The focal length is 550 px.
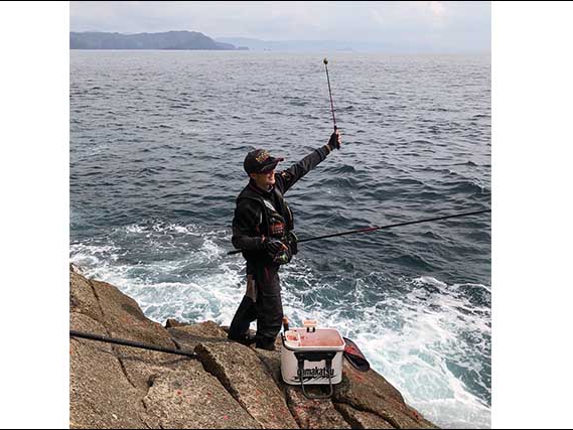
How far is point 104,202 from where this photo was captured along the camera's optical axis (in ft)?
46.4

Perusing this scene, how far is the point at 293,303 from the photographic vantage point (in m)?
8.62

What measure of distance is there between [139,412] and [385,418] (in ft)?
5.11

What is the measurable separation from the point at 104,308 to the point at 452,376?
4134 millimetres

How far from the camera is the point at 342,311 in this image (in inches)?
331

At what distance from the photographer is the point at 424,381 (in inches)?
256

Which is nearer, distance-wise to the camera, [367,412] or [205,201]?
[367,412]

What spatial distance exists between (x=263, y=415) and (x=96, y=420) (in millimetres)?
1009

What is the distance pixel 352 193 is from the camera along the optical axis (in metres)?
14.5

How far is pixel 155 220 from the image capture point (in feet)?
41.7

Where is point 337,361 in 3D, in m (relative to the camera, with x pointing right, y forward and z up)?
(0.35, 3.77, -1.00)

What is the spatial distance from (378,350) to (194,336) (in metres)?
2.80

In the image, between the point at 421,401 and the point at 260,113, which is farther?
the point at 260,113

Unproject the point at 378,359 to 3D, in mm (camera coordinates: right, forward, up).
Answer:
(1165, 7000, -1832)

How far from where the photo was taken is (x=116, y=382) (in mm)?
3700

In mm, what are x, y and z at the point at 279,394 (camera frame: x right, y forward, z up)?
(-49, 3775, -1232)

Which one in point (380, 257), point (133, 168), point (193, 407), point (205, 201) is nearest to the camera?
point (193, 407)

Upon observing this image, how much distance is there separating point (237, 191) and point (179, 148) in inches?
252

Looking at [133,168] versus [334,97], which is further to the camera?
[334,97]

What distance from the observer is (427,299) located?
8844 millimetres

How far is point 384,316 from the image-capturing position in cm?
822

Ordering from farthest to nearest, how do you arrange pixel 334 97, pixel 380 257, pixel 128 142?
pixel 334 97 → pixel 128 142 → pixel 380 257

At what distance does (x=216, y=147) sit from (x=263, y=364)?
16228 millimetres
